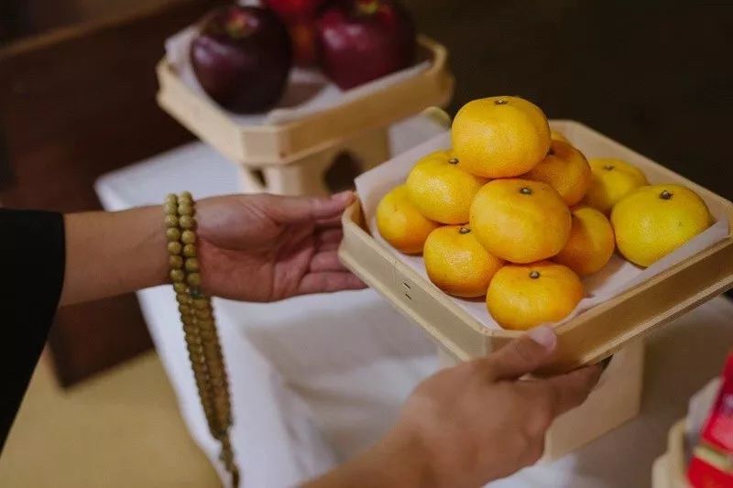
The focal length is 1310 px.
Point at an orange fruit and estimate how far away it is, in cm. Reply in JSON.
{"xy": [658, 222], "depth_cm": 85.6}
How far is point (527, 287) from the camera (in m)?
0.824
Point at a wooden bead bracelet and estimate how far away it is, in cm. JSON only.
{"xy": [200, 323], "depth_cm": 104.4}
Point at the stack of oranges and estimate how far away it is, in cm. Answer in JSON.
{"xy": [528, 214], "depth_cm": 82.0}
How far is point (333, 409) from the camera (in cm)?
99.1
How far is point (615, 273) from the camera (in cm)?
88.2
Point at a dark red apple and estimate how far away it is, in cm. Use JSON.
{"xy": [242, 58], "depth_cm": 107.4}
